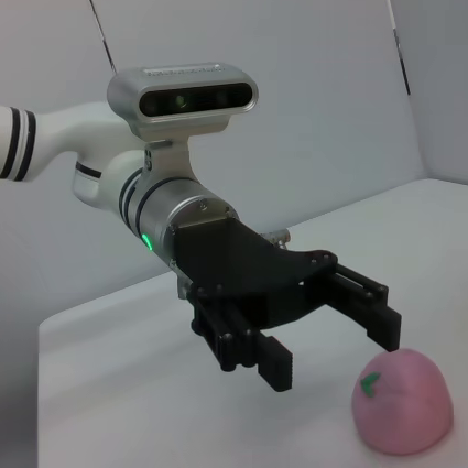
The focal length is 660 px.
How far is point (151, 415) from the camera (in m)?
0.557
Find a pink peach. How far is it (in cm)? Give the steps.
Location: (402, 400)
Edge pixels: (352, 415), (448, 391)
Size in the image = sqrt((448 - 352)^2 + (415 - 391)^2) = 99 px
Real size ≈ 6.4 cm
Distance = focal length * real size / size in the image = 660 * 6.4 / 99 = 42.7 cm
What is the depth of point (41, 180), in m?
0.868
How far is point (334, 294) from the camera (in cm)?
39.7
